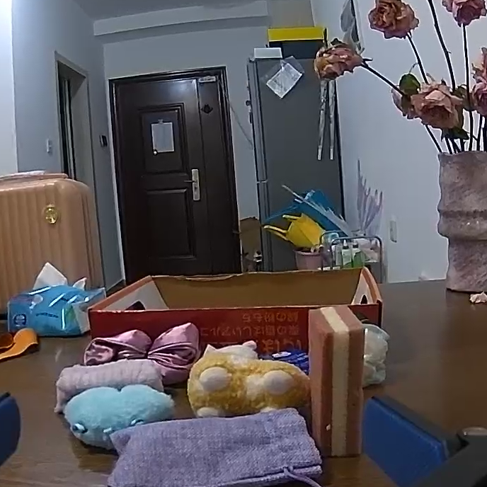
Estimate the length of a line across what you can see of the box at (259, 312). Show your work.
Physical span ≈ 31.9 cm
Endpoints: (89, 318), (380, 308)
Span in the image = √((380 − 89)² + (318 − 308)²) = 291 px
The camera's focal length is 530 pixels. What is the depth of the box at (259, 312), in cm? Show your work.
Distance = focal length × physical span / span in the image = 530 × 31.9 / 291 = 58.1 cm
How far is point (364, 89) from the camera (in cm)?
237.1
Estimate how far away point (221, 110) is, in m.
4.916
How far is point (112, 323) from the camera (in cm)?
58.5
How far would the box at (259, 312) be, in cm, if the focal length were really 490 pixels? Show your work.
Distance = focal length × physical span / span in the image = 490 × 31.9 / 291 = 53.7 cm
